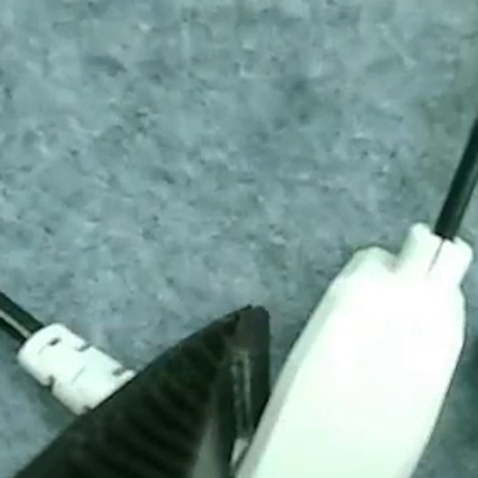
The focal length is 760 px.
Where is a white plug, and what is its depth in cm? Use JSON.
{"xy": [348, 421], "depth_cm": 10.1}
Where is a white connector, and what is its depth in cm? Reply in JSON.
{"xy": [81, 377], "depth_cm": 12.1}
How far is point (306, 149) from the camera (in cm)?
12.2
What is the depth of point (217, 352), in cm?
10.8
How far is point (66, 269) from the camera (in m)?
0.127
